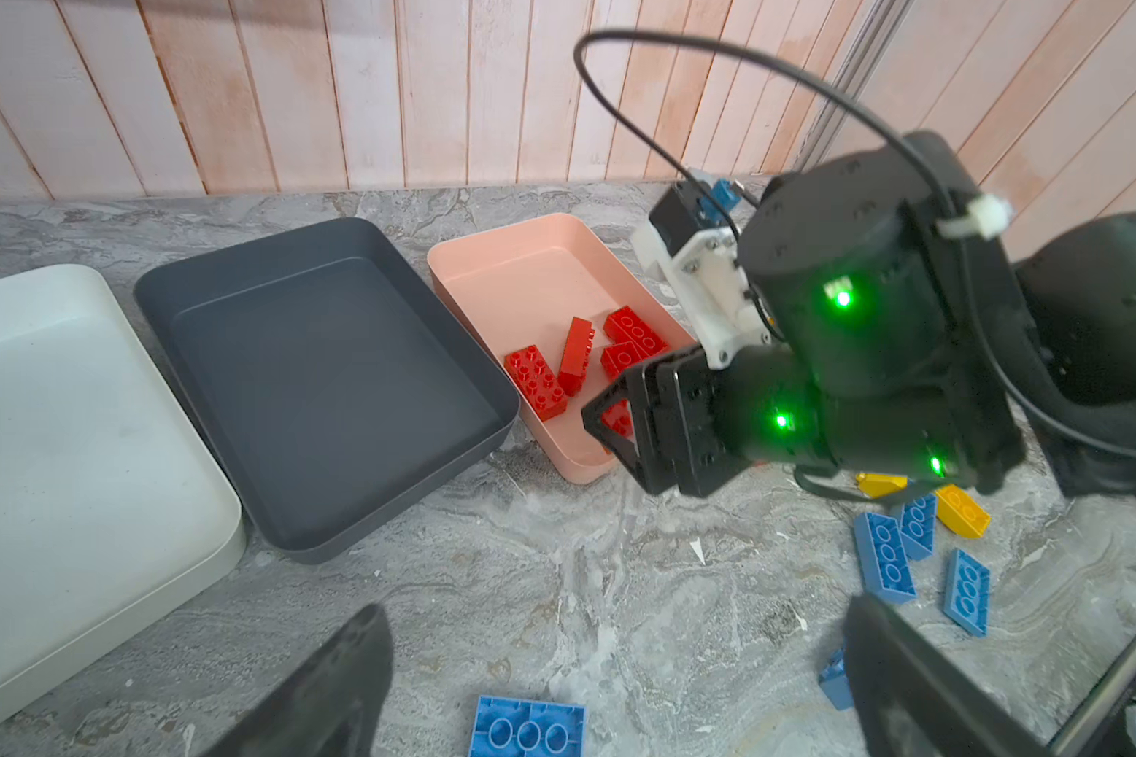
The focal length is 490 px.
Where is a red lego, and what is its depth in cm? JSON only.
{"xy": [527, 367], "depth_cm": 43.8}
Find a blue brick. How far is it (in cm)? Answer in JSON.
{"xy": [523, 731], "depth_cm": 28.4}
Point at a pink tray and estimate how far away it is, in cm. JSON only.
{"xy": [523, 276], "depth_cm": 54.3}
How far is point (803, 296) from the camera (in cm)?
15.5
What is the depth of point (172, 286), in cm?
39.8
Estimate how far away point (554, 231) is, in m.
0.574
